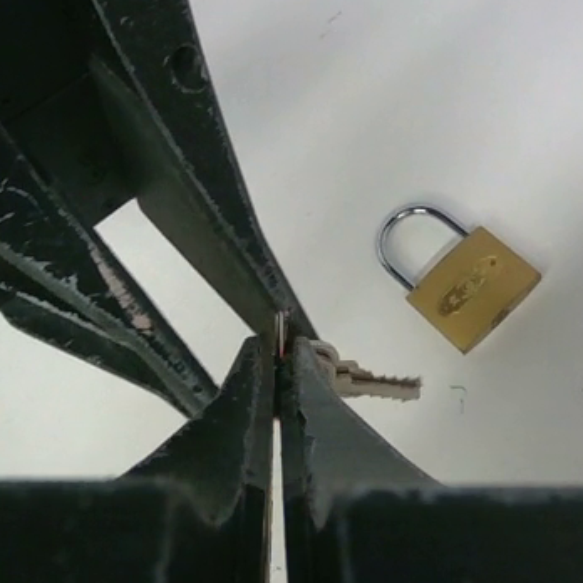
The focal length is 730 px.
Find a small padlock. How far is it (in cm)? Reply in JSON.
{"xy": [479, 282], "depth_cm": 44.3}
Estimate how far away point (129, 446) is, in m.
0.492
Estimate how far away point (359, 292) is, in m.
0.480
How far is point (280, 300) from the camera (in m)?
0.165
